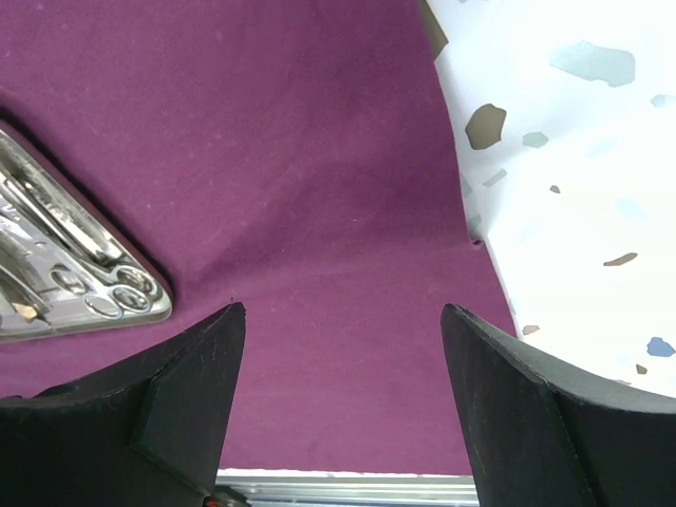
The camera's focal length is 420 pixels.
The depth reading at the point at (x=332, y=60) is 0.149 m.
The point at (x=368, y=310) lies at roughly 0.251 m from the camera.
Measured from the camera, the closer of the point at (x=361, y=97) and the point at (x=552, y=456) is the point at (x=552, y=456).
